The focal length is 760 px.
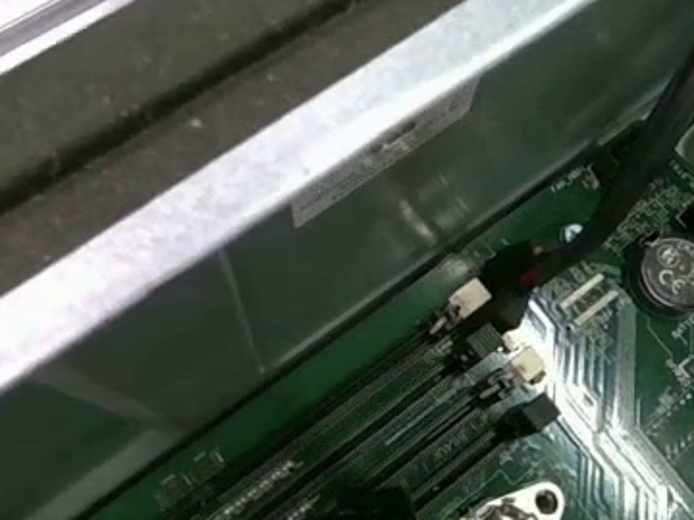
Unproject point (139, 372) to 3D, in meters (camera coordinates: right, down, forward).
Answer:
(-0.033, 0.018, 0.122)

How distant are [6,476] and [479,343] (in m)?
0.104

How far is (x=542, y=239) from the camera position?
0.693ft

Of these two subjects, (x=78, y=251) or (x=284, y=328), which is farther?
(x=284, y=328)

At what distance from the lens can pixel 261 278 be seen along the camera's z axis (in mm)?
114

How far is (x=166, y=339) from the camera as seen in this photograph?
11.4 cm

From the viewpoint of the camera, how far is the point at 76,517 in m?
0.185

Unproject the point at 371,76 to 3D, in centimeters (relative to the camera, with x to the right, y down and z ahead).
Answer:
(0.2, -1.3, 5.4)

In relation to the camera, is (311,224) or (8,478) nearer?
(311,224)

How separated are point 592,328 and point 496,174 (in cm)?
6.4

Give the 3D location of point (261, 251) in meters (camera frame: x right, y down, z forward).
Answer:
(-0.011, -0.001, 0.102)

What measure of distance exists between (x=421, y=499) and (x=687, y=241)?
0.327 ft

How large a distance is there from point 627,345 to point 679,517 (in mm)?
43

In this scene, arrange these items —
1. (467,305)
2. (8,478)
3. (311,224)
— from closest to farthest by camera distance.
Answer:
(311,224) < (8,478) < (467,305)

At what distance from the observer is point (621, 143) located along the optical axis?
0.217 meters

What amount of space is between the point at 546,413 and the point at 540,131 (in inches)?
2.62

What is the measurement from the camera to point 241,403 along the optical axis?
0.194 m

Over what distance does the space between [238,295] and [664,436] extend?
0.134 meters

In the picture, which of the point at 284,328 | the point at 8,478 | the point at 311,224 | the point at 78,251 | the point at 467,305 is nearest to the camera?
the point at 78,251

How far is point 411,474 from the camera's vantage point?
190mm

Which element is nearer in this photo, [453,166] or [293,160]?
[293,160]

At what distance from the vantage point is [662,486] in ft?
0.637

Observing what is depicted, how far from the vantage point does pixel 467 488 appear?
19.0cm
